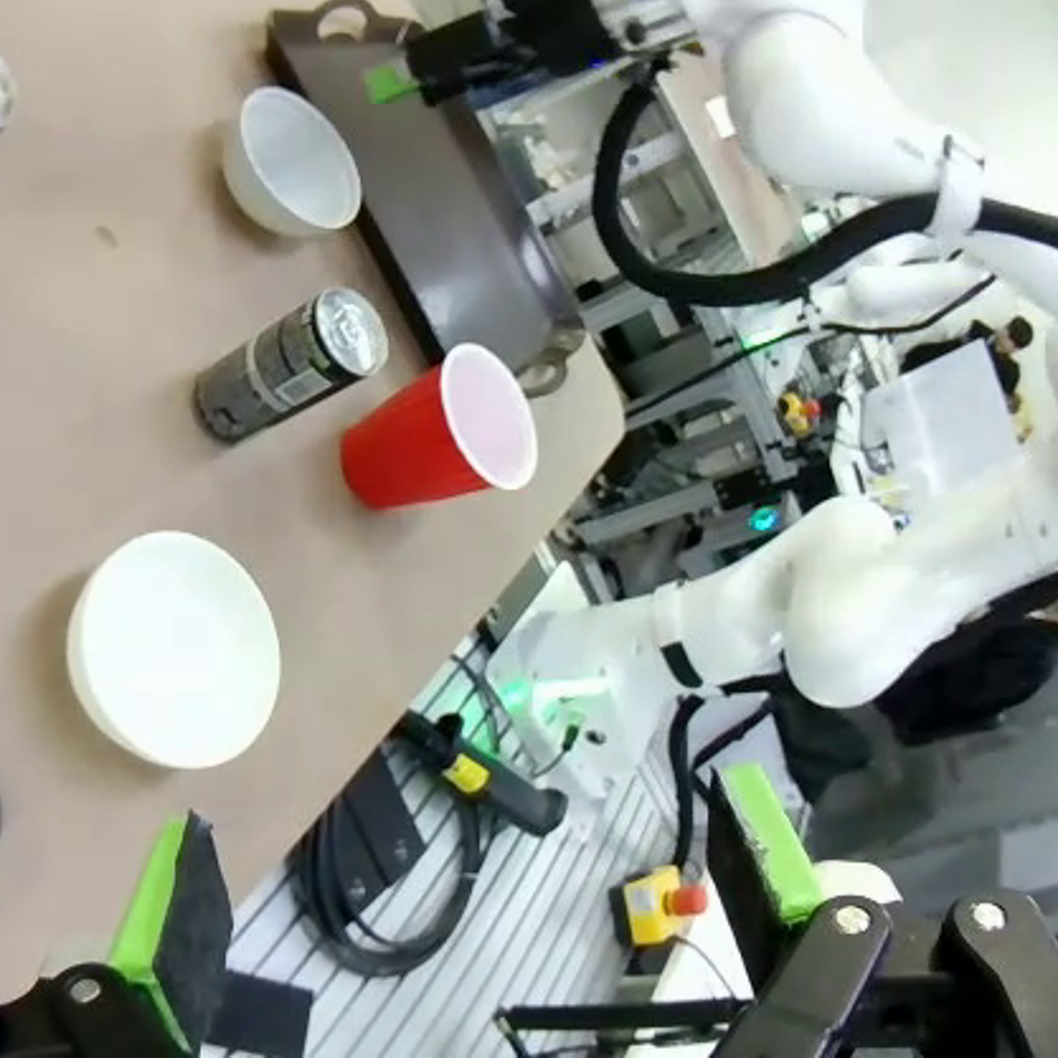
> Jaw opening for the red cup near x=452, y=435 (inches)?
Just about 3.2 in.
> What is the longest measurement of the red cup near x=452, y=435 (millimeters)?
128 mm, roughly.
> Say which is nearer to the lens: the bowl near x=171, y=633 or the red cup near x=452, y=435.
The closer one is the bowl.
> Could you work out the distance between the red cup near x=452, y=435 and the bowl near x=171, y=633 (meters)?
They're about 0.208 m apart.
